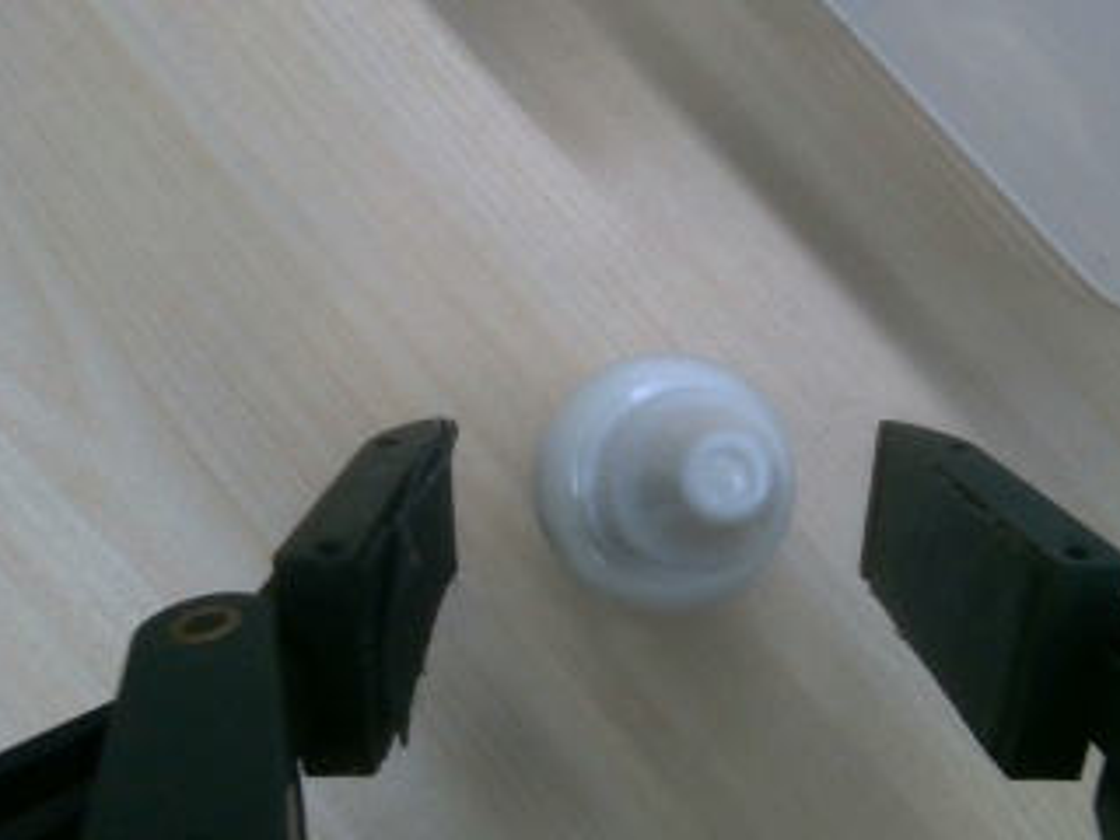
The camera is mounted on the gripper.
**Estimate depth: the small white bottle at (666, 453). (Unit: millimeters) No need to be exact. Say it as you would aloud.**
one hundred thirty-eight millimetres

**Teleop here, how wide is the small white bottle at (666, 453) so I can set the jaws? (Unit: millimeters) No need to be exact. Say it as you would aloud.**
forty-six millimetres

